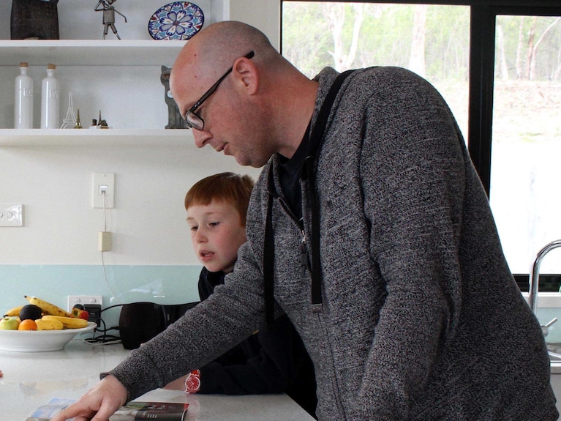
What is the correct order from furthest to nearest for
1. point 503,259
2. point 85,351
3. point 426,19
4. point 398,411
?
point 426,19 → point 85,351 → point 503,259 → point 398,411

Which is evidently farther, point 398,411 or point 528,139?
point 528,139

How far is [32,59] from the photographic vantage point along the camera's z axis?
216 centimetres

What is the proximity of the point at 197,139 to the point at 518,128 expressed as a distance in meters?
1.77

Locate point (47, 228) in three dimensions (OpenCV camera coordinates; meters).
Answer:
(-0.80, 0.06, 2.25)

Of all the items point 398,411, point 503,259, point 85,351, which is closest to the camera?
point 398,411

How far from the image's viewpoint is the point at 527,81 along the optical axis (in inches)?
101

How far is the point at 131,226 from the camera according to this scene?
2.26 m

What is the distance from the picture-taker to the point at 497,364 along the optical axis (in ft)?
3.04

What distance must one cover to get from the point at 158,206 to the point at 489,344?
154 cm

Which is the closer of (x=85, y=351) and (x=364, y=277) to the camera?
(x=364, y=277)

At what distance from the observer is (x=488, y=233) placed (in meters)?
0.94

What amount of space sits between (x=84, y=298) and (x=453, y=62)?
1615 millimetres

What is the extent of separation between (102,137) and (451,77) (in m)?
1.33

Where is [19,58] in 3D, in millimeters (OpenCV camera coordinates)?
(-856, -496, 2145)

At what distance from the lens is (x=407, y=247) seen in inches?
33.5

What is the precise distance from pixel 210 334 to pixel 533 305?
1301 mm

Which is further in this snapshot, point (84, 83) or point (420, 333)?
point (84, 83)

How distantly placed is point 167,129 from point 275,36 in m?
0.55

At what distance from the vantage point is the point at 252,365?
4.67 feet

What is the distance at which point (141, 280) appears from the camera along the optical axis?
2.25 meters

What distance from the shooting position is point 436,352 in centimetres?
85

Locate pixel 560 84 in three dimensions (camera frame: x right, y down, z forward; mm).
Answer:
(1104, -496, 2575)
